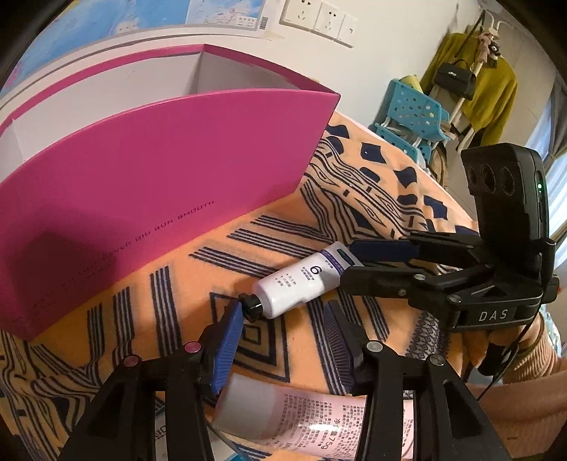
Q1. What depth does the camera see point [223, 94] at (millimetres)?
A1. Looks like 77 mm.

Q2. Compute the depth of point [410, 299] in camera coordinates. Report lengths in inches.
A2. Its depth is about 4.2 in.

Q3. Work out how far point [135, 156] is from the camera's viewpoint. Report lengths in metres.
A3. Around 0.070 m.

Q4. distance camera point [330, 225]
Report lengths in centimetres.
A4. The camera is 19.4 cm from point [330, 225].

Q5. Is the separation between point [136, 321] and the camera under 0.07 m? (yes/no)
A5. no

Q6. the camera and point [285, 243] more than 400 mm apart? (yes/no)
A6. no

